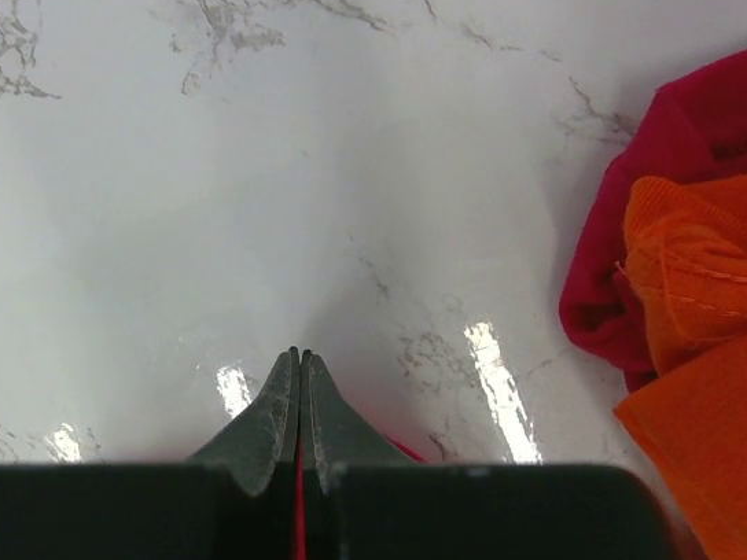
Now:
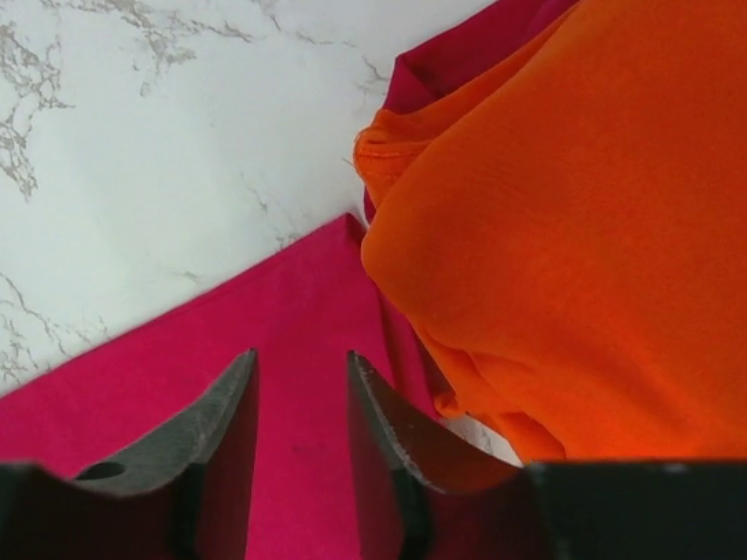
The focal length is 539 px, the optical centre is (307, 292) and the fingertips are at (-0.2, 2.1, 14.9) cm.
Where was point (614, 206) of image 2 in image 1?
out of view
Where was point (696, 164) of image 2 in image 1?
out of view
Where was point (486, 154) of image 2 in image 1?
out of view
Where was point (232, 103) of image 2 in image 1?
[342, 124]
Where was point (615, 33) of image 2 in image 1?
out of view
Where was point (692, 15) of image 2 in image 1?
out of view
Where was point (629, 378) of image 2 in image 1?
out of view
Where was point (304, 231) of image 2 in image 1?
[447, 331]
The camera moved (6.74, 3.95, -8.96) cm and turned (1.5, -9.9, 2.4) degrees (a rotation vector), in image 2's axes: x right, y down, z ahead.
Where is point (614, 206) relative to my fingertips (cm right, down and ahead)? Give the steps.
Match in image 1: out of view, so can't triangulate
Depth by eye ≈ 14.0 cm
Right of the camera = (x - centre x) × depth / focal length = (614 - 307) × 14.0 / 539 = 8.0 cm
Down from the camera = (y - centre y) × depth / focal length = (206 - 292) × 14.0 / 539 = -2.2 cm
From the fingertips = (right, down, depth) - fingertips = (8.0, -2.2, 14.0) - (-0.2, 2.1, 14.9) = (8.2, -4.3, -0.9) cm
Would the fingertips close on that exact spot? no
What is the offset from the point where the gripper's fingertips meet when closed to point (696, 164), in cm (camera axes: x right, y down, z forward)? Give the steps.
Match in image 1: out of view, so can't triangulate
Depth by eye ≈ 13.2 cm
Right of the camera ≈ 9.7 cm
Down from the camera ≈ -3.2 cm
From the fingertips = (right, down, depth) - fingertips = (9.7, -3.2, 13.2) - (-0.2, 2.1, 14.9) = (9.9, -5.3, -1.7) cm
Would the fingertips close on that exact spot? no
